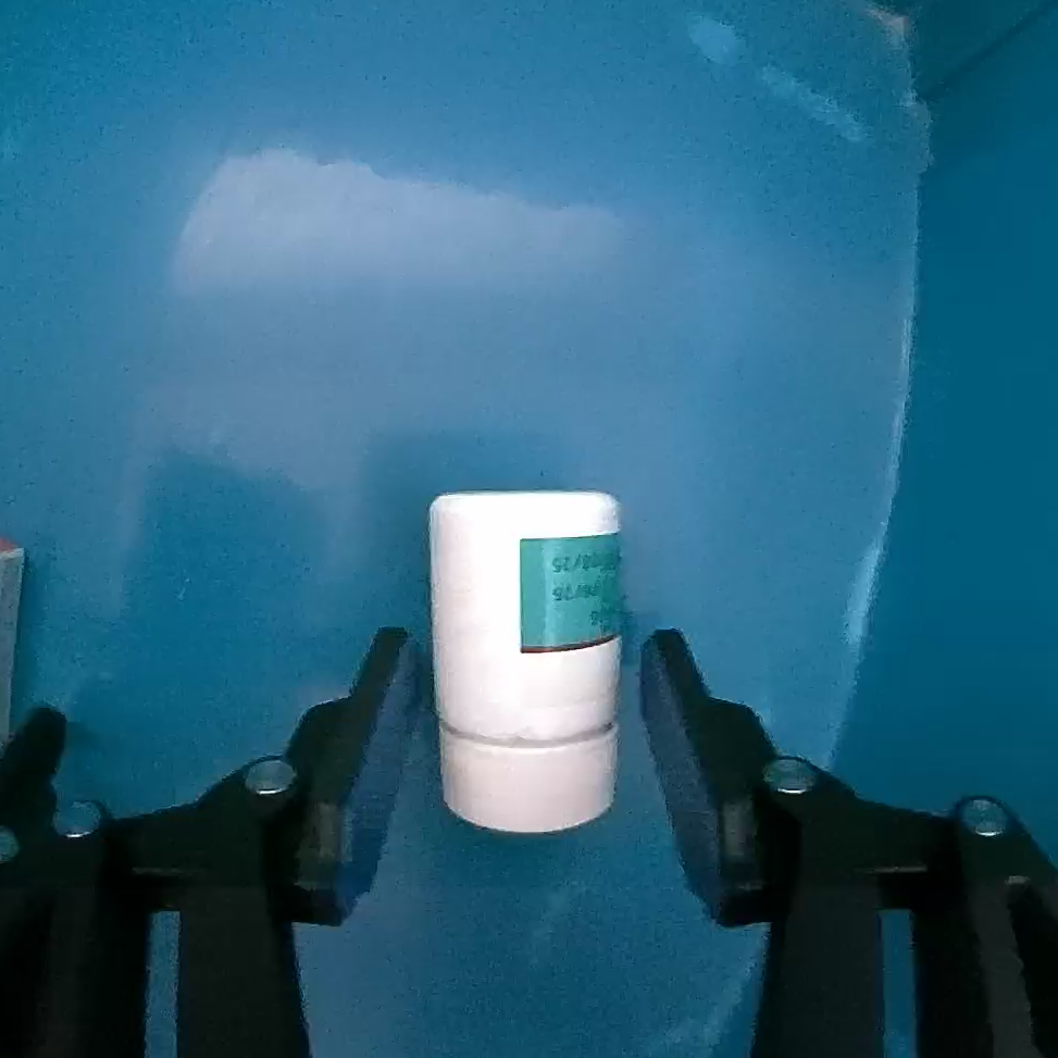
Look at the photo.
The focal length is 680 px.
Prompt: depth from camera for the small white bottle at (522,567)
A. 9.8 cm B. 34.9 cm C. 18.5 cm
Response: A

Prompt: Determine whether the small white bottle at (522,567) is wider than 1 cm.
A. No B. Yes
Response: B

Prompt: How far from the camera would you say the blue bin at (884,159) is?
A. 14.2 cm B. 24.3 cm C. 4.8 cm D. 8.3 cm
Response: A

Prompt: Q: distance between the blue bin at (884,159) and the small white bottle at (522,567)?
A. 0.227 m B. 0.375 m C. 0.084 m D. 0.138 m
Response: D

